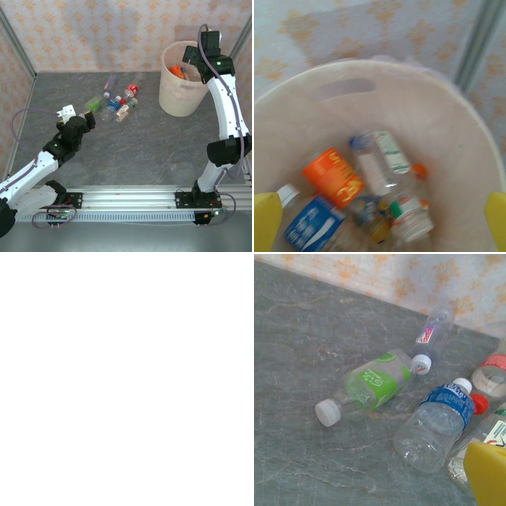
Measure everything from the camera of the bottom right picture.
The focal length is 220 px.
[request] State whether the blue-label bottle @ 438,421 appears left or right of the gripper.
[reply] Right.
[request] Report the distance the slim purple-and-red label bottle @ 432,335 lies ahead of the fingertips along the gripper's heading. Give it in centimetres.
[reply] About 31.1 cm.
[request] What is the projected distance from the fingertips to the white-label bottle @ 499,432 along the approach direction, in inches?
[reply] About 6.1 in.
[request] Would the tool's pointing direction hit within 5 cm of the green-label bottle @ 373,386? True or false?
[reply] False.
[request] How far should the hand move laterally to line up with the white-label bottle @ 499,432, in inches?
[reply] 7.4 in right.
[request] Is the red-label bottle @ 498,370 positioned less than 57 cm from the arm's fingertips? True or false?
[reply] True.
